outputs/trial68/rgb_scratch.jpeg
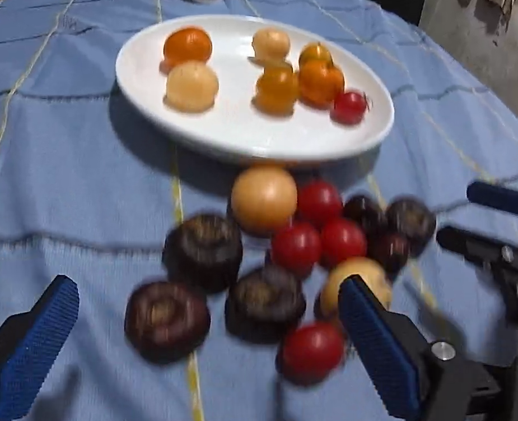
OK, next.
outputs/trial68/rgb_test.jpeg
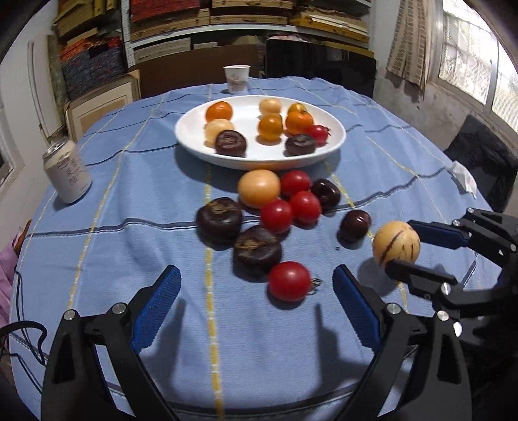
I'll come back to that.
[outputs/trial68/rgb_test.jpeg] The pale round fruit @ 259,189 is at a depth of 0.186 metres.
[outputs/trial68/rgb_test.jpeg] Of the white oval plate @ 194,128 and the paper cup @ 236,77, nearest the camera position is the white oval plate.
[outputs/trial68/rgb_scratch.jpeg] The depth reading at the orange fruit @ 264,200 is 0.206 metres.
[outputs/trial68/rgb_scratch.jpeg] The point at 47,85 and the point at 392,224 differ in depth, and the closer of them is the point at 392,224.
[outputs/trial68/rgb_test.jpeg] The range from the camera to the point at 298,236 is 0.178 metres.
